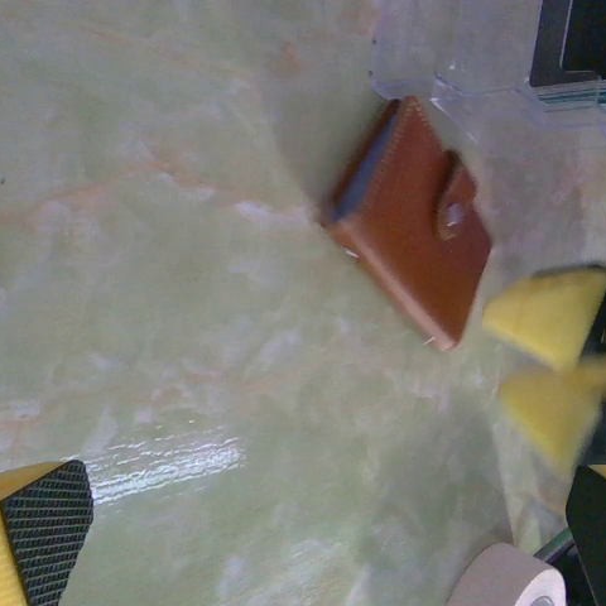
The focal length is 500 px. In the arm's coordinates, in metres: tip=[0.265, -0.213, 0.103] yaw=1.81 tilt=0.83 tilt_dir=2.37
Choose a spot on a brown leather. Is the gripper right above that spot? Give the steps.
Brown leather: pixel (417, 234)
Going straight down, the gripper lands at: (139, 368)
Gap right in the image ≈ 0.122 m
Gap up in the image ≈ 0.046 m
Image right, in the arm's axes = (cos(yaw), sin(yaw)) = (cos(1.81), sin(1.81)) = (-0.237, 0.972)
Image up, in the arm's axes = (-sin(yaw), cos(yaw)) = (-0.972, -0.237)
Move = gap right · image right + gap up · image up = 0.122 · (-0.237, 0.972) + 0.046 · (-0.972, -0.237) = (-0.074, 0.108) m
Target = tip + move = (0.265, -0.213) + (-0.074, 0.108) = (0.191, -0.105) m
Length of the move = √((-0.074)² + 0.108²) = 0.131 m
Lined up (within 0.02 m)? 0.131 ≥ 0.02, so no
